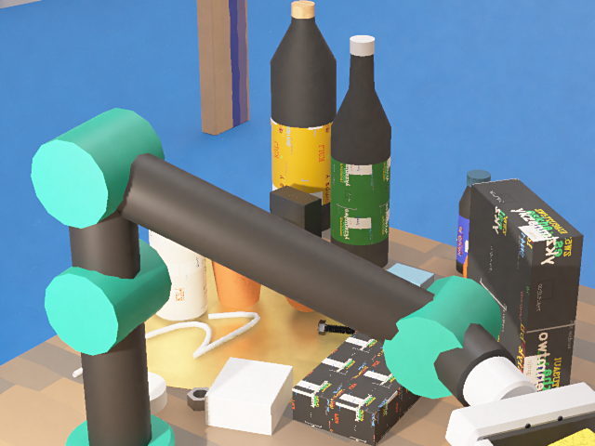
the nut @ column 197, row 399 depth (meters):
1.41
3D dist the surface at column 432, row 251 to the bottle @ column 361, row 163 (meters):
0.19
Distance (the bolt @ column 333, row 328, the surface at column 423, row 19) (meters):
3.42
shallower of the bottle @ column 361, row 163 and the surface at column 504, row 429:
surface at column 504, row 429
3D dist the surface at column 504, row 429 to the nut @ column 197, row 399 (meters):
0.43
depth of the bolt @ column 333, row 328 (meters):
1.55
